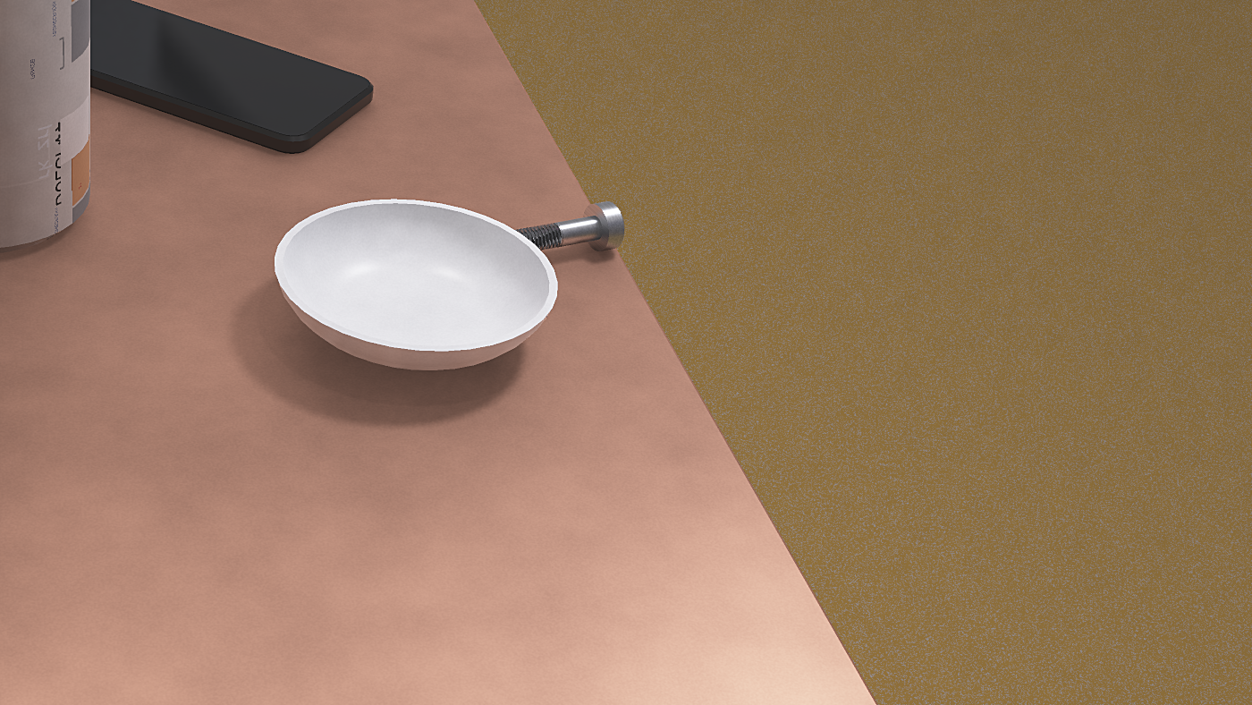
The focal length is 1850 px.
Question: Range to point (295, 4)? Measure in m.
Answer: 0.879 metres

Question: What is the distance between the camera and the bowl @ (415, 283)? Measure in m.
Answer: 0.685 metres

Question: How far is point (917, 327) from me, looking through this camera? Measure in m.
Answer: 2.278 metres

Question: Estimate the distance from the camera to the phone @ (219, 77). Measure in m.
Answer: 0.786 metres

